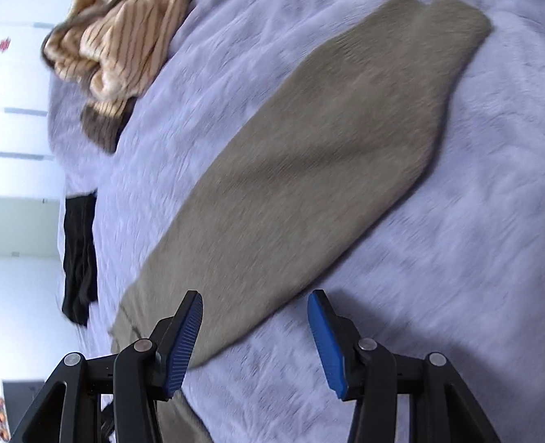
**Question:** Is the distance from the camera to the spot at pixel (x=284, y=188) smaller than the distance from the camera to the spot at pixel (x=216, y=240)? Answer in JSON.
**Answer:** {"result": true}

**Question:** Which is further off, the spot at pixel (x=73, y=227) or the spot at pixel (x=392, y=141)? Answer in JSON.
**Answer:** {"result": "spot at pixel (x=73, y=227)"}

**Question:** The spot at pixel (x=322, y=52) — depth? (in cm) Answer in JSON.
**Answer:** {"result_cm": 12.1}

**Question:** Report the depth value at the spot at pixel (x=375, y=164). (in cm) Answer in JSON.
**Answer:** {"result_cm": 10.5}

